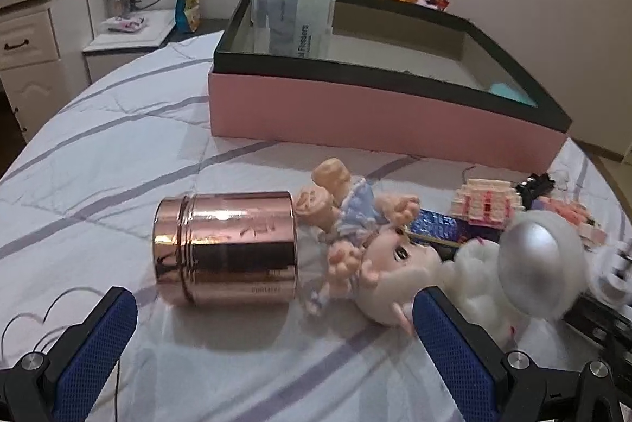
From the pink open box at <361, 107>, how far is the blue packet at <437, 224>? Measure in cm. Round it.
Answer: 8 cm
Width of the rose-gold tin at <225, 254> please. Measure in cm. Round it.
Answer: 5 cm
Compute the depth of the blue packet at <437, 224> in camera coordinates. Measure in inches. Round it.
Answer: 6 in
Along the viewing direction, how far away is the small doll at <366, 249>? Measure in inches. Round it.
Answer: 5 in
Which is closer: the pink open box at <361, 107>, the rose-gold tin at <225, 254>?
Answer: the rose-gold tin
